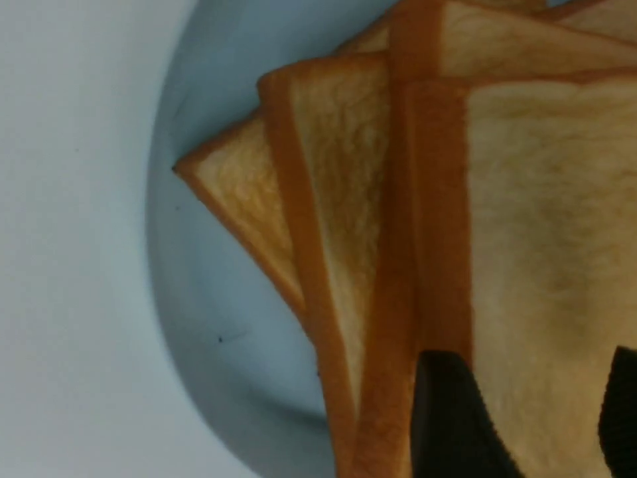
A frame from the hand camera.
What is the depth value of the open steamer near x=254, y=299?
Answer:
not in view
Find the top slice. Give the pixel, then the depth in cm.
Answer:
x=574, y=219, 13.2 centimeters
